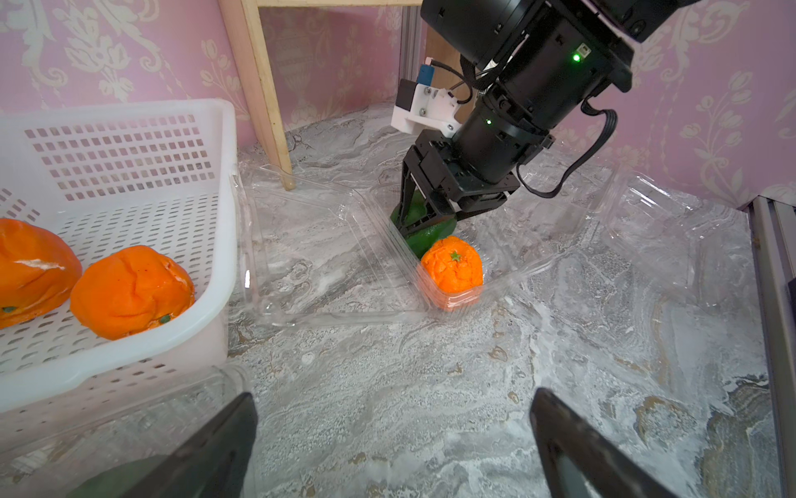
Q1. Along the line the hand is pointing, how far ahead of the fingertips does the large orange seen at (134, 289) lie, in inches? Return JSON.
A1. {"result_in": 4.1}

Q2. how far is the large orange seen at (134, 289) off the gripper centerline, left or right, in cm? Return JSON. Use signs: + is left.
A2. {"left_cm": 18.7}

